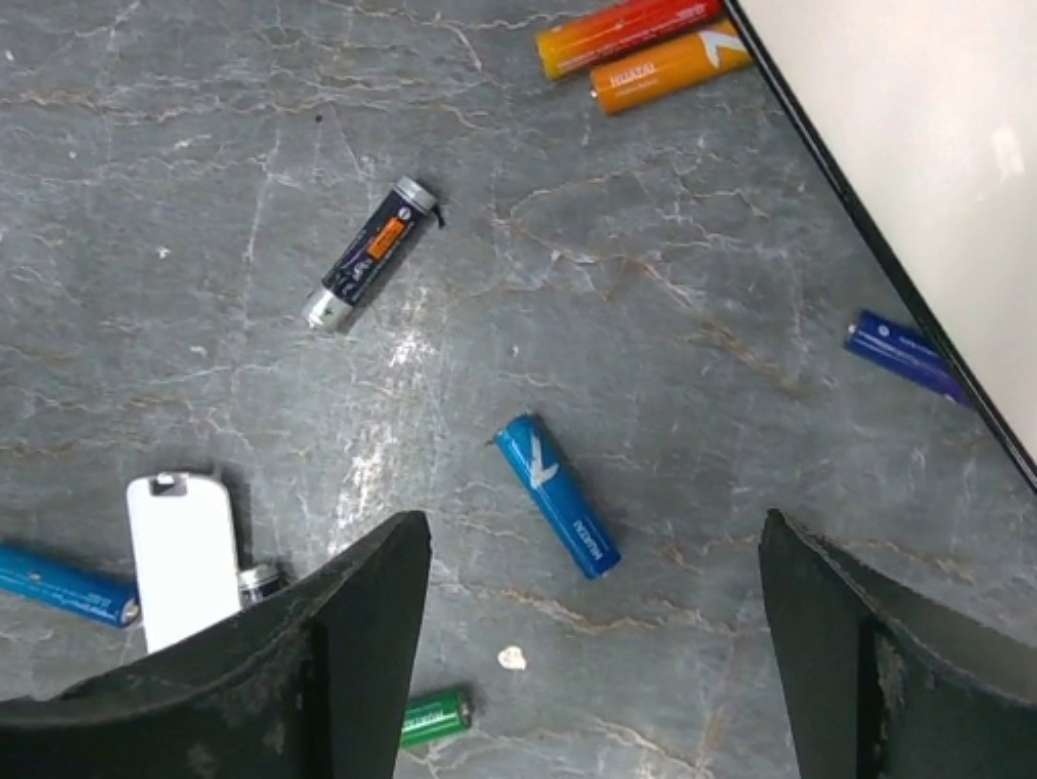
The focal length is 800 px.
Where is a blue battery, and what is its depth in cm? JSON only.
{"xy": [527, 445], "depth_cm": 18.9}
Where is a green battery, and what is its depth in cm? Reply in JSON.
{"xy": [435, 716], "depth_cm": 19.7}
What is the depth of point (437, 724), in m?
0.197
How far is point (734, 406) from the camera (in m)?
0.194
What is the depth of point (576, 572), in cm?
20.0
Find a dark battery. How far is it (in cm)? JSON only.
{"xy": [408, 203], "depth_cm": 18.8}
